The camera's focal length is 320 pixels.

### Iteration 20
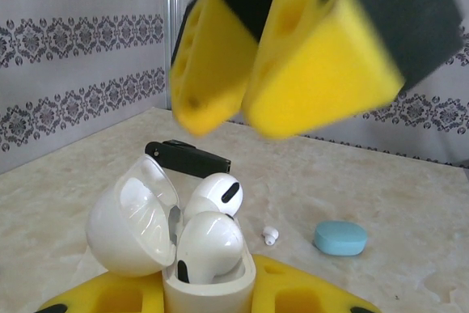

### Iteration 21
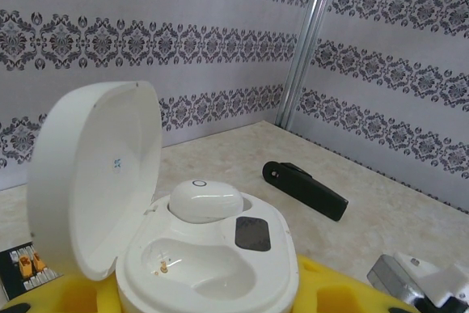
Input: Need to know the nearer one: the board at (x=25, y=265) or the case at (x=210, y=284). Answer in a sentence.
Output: Of the board at (x=25, y=265) and the case at (x=210, y=284), the camera is closer to the case.
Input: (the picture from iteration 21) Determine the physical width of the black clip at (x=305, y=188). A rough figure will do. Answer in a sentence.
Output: The true width of the black clip at (x=305, y=188) is 5 cm.
